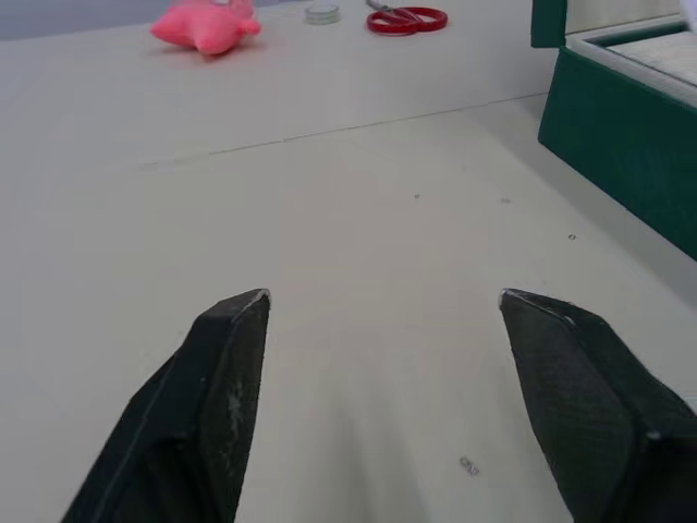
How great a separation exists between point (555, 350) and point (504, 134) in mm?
247

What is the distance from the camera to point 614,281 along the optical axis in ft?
0.618

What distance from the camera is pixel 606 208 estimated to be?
0.741 ft

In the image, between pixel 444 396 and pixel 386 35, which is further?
pixel 386 35

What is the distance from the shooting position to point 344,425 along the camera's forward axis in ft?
0.482

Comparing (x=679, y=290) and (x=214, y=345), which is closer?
(x=214, y=345)

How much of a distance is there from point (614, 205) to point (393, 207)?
11.8 centimetres

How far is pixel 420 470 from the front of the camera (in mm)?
135

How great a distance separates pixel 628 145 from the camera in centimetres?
21.7

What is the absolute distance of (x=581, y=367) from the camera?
0.066m

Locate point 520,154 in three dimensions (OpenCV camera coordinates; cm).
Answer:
(10.8, -6.7, 27.0)

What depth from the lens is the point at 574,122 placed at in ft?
0.819

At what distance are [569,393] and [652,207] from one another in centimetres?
18.7

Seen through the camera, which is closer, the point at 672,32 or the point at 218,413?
the point at 218,413

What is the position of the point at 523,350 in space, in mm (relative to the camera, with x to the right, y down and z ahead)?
(35, 18, 87)

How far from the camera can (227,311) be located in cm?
8.0

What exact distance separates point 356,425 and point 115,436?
101 millimetres

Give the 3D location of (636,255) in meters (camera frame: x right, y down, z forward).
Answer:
(0.135, -0.002, 0.199)

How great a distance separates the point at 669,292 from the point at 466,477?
4.88 inches

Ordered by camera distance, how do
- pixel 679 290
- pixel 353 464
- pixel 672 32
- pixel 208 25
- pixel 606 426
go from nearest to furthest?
pixel 606 426, pixel 353 464, pixel 679 290, pixel 672 32, pixel 208 25

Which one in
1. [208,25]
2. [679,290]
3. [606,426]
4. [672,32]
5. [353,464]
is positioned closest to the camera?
[606,426]

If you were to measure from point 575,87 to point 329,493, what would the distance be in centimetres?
24.5

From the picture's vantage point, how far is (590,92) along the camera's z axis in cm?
23.4
